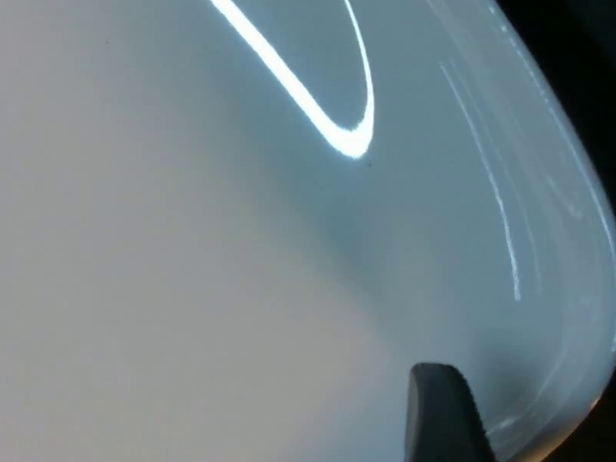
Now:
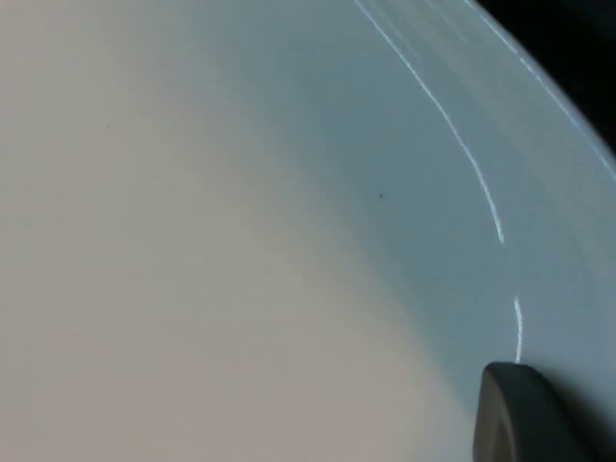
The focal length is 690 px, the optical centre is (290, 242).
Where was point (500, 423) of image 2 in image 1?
on the gripper
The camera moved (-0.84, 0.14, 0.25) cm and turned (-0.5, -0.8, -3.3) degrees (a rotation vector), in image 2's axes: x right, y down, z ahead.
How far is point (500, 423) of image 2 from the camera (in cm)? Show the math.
Match in image 1: it moves with the camera, so can't triangulate
Depth by eye: about 10.3 cm
